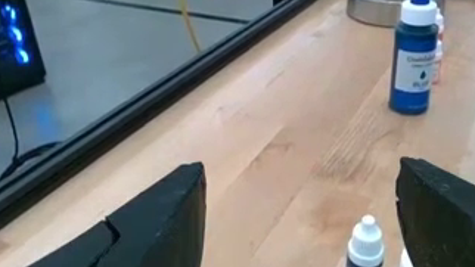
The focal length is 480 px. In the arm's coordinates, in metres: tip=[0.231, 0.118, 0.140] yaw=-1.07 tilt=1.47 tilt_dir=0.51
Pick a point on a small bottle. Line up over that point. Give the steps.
Small bottle: at (365, 245)
Going straight down, the gripper lands: below the image
Offset right in the image ≈ 0.039 m
Offset up in the image ≈ 0.088 m
Image right, in the arm's axes = (cos(yaw), sin(yaw)) = (cos(-1.07), sin(-1.07)) = (0.480, -0.877)
Image up, in the arm's axes = (-sin(yaw), cos(yaw)) = (0.877, 0.480)
Move = offset right · image right + offset up · image up = 0.039 · (0.480, -0.877) + 0.088 · (0.877, 0.480) = (0.096, 0.008) m
New position = tip + move = (0.231, 0.118) + (0.096, 0.008) = (0.327, 0.126) m
Length of the move = √(0.096² + 0.008²) = 0.096 m
Lined up to begin with (within 0.02 m)? 0.096 ≥ 0.02, so no
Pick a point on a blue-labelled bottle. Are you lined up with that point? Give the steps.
Blue-labelled bottle: at (415, 46)
Going straight down, the gripper lands: below the image
Offset right in the image ≈ 0.116 m
Offset up in the image ≈ 0.272 m
Image right, in the arm's axes = (cos(yaw), sin(yaw)) = (cos(-1.07), sin(-1.07)) = (0.480, -0.877)
Image up, in the arm's axes = (-sin(yaw), cos(yaw)) = (0.877, 0.480)
Move = offset right · image right + offset up · image up = 0.116 · (0.480, -0.877) + 0.272 · (0.877, 0.480) = (0.294, 0.029) m
New position = tip + move = (0.231, 0.118) + (0.294, 0.029) = (0.525, 0.147) m
Length of the move = √(0.294² + 0.029²) = 0.295 m
Lined up (within 0.02 m)? 0.295 ≥ 0.02, so no
